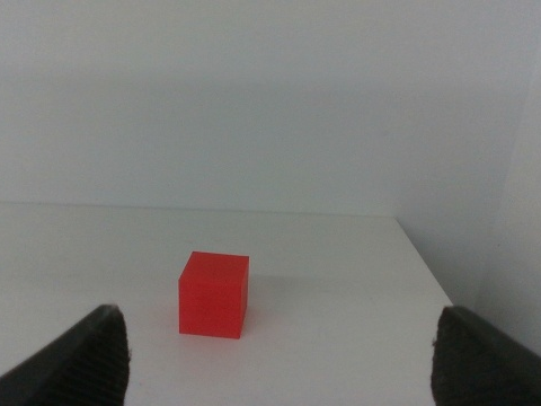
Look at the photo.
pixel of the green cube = No green cube in view
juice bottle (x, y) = Can't see any juice bottle
red cube (x, y) = (214, 294)
